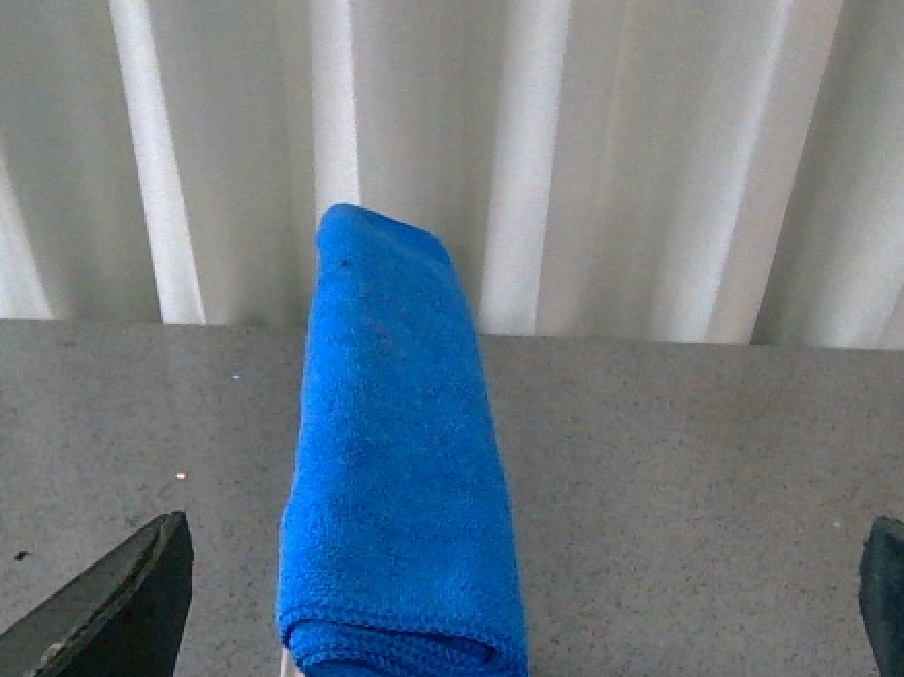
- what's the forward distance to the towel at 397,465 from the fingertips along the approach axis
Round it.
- 21 cm.
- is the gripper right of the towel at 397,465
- Yes.
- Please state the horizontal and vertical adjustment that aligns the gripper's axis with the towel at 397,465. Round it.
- Left by 3 cm / down by 14 cm.
